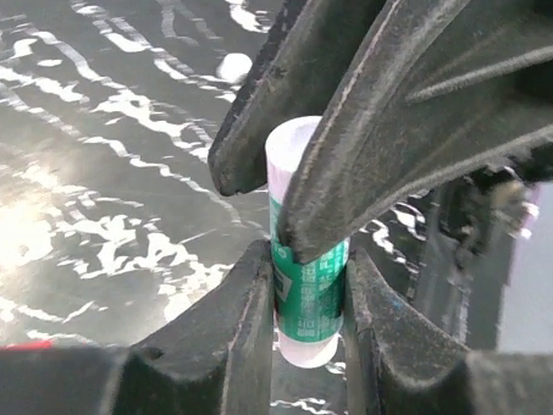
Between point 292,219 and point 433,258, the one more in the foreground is point 292,219.
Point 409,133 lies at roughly 11 cm from the camera.
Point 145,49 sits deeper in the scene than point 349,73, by 36 cm.
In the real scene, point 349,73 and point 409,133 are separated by 2 cm, point to point.
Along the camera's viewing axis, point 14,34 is 40 cm out.
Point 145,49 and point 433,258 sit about 34 cm from each other.
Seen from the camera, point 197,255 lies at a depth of 42 cm.
